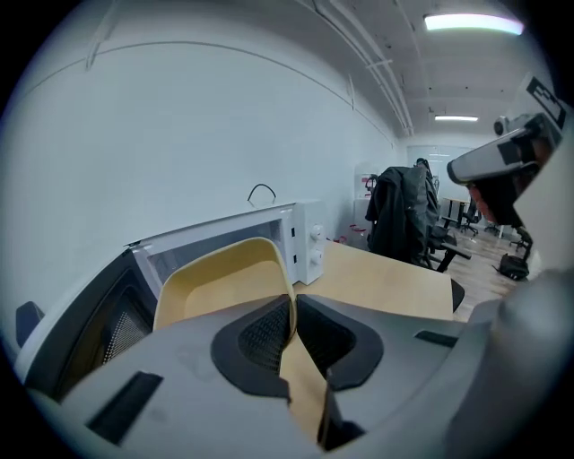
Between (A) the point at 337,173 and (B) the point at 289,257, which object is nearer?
(B) the point at 289,257

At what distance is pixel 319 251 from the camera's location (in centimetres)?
36.1

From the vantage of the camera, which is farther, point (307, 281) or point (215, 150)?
point (215, 150)

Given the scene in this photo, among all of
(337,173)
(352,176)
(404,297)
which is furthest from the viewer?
(352,176)

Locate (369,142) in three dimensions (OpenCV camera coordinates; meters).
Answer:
(1.313, -1.385, 1.763)

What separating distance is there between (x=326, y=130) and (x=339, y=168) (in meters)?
0.42

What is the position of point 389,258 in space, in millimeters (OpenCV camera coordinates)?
(400, 116, 454)

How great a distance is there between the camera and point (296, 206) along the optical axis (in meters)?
0.32

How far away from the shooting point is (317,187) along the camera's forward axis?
1.17 m

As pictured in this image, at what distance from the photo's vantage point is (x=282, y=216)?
0.31 metres

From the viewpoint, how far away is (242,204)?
2.593ft

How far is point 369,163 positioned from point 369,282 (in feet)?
5.42

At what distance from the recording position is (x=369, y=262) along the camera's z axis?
45.8cm

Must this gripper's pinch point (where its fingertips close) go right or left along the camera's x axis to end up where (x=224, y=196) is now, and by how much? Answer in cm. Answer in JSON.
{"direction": "left", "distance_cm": 36.5}

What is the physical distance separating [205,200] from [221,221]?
0.55m

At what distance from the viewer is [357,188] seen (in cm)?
158.6

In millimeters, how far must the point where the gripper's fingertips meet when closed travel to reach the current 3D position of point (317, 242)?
253

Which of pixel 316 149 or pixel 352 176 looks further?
pixel 352 176

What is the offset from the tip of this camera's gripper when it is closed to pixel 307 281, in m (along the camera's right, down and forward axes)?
(0.047, 0.097, 0.259)

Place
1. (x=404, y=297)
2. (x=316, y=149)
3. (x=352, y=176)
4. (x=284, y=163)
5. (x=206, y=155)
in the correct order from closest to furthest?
(x=404, y=297) < (x=206, y=155) < (x=284, y=163) < (x=316, y=149) < (x=352, y=176)

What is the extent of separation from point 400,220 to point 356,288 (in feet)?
1.66

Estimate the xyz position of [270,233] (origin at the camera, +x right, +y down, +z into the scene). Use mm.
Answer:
(-48, 12, 367)

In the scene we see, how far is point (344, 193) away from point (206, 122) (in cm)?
144.8

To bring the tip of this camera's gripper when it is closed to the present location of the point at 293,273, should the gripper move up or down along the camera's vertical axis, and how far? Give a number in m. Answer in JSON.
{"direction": "down", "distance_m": 0.073}

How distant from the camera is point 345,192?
1.49 meters

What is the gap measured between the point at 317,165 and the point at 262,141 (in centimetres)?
55.5

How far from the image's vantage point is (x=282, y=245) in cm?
33.5
